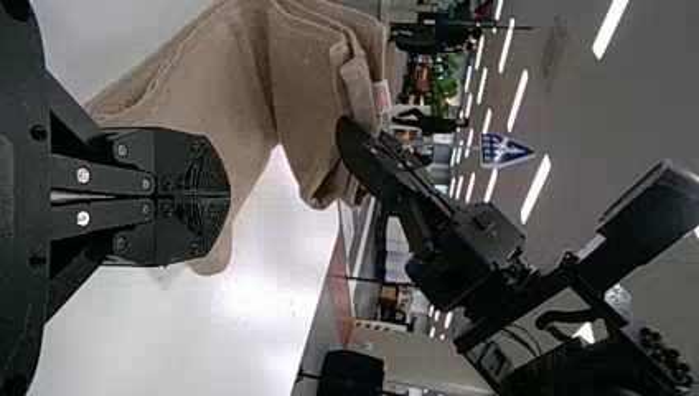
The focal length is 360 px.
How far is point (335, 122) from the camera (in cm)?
30.1
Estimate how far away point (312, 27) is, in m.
0.27
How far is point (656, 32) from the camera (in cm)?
286.0
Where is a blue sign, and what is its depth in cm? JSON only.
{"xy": [503, 152], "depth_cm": 325.5}
